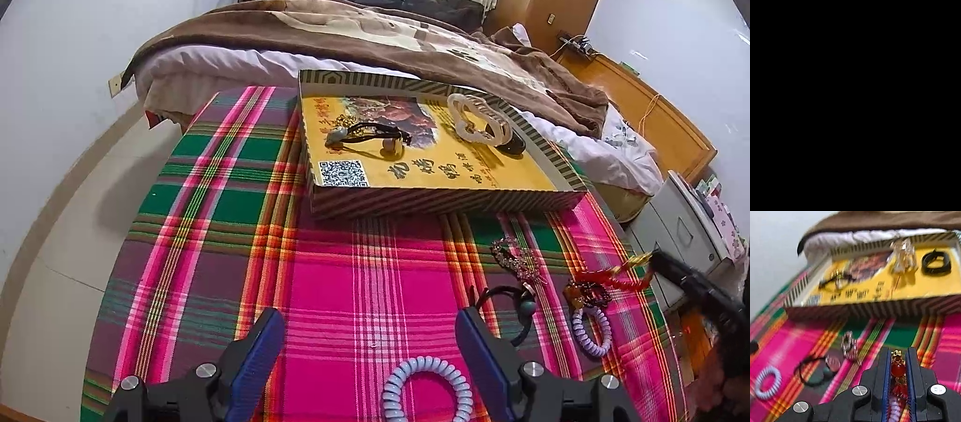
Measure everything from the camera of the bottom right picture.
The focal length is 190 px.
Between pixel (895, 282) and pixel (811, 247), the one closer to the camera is pixel (895, 282).
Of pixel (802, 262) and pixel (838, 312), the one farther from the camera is pixel (802, 262).
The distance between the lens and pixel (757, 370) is 29.2 cm.
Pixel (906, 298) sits 23.8 cm from the camera.
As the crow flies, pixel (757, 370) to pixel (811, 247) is 76.1 cm.
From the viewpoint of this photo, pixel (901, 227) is 68.8 cm away.
